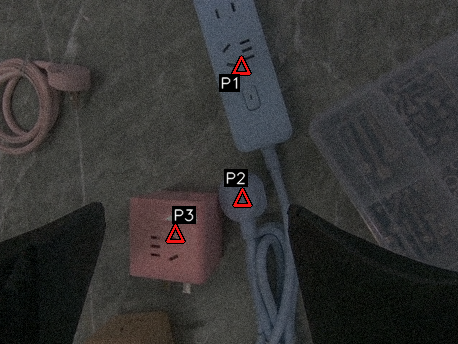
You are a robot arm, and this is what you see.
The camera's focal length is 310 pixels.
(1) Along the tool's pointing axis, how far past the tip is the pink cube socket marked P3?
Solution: 0.026 meters
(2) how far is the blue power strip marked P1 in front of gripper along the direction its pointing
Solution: 0.130 meters
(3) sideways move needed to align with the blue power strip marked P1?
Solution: 0.032 meters right
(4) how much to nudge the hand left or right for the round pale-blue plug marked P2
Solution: 0.032 meters right
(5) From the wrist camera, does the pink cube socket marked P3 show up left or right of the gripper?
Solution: left
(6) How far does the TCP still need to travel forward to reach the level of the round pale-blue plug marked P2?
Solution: 0.050 meters
